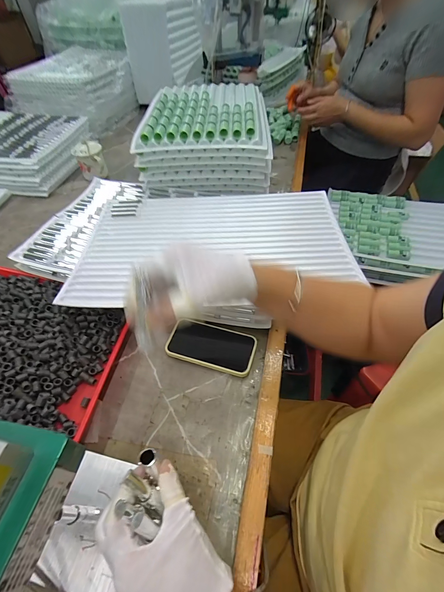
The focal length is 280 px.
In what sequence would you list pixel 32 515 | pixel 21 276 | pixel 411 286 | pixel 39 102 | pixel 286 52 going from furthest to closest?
pixel 286 52, pixel 39 102, pixel 21 276, pixel 411 286, pixel 32 515

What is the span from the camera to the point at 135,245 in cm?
54.5

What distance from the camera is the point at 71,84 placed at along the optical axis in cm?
96.5

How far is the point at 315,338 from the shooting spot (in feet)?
1.15

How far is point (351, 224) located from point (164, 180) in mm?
560

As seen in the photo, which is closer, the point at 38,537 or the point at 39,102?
the point at 38,537

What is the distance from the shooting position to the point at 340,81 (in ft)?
3.23

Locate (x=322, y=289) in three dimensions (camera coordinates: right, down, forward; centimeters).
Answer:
(12.2, -0.8, 34.2)

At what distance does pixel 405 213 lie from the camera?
35.02 inches

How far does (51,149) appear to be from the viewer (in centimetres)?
83.1

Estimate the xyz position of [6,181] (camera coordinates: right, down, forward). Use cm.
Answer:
(-63.8, -33.9, 83.5)

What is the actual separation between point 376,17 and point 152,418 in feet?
3.91

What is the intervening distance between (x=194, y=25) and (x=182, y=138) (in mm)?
790

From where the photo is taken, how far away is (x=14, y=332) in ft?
1.54

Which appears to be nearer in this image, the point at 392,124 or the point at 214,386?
the point at 214,386

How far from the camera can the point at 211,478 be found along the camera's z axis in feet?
1.24

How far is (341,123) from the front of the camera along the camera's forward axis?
954mm

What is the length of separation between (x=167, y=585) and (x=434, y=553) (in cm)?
19.1

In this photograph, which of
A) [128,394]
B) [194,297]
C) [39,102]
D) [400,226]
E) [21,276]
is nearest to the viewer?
[194,297]

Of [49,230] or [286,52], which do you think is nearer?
[49,230]

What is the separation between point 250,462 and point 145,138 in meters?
0.65

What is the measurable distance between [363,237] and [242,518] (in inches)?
29.58

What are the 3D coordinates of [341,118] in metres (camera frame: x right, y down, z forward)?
(0.389, -0.577, 0.919)
